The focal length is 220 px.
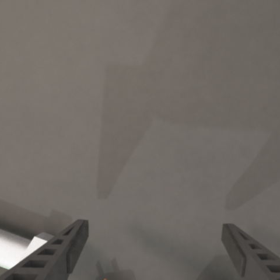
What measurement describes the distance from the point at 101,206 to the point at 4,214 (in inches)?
2.88

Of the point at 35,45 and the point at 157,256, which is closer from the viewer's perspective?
the point at 35,45

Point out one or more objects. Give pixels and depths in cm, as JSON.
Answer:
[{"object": "bolt", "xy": [1, 244], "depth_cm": 14.8}]

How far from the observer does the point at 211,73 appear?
128 millimetres

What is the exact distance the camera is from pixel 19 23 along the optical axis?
0.133 meters

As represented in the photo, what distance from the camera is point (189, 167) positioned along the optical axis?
0.471 feet

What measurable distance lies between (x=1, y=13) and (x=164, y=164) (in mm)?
133

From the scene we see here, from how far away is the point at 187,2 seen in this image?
0.395 ft

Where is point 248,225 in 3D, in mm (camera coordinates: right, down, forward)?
(78, 61, 150)

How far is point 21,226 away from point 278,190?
0.614 feet

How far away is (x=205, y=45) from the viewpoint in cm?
12.5

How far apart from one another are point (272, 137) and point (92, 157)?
0.389ft

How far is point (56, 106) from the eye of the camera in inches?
5.63

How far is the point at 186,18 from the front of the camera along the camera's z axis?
12.2 cm

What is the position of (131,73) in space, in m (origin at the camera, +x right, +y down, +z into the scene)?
(-0.005, -0.040, 0.133)

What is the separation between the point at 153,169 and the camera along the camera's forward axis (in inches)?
5.77
